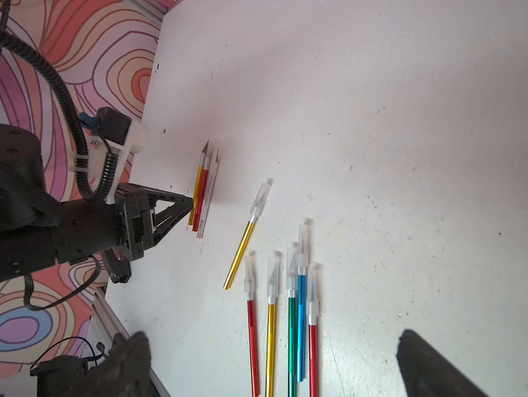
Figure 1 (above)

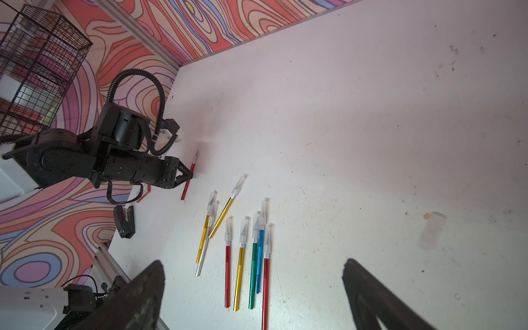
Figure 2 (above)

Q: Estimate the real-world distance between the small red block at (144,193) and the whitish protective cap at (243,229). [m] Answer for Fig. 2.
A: about 0.416 m
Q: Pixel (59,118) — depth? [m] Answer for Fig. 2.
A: about 0.565 m
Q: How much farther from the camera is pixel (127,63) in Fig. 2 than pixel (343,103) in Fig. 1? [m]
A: 0.417 m
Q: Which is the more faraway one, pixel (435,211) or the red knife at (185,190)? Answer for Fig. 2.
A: the red knife at (185,190)
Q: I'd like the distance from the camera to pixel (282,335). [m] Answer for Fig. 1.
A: about 0.279 m
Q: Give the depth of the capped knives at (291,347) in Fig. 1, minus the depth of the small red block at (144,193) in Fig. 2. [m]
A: -0.340 m
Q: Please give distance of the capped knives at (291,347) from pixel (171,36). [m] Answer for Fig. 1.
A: about 0.689 m
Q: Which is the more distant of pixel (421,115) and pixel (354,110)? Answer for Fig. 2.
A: pixel (354,110)
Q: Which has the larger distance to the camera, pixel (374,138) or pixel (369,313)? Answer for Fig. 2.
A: pixel (374,138)
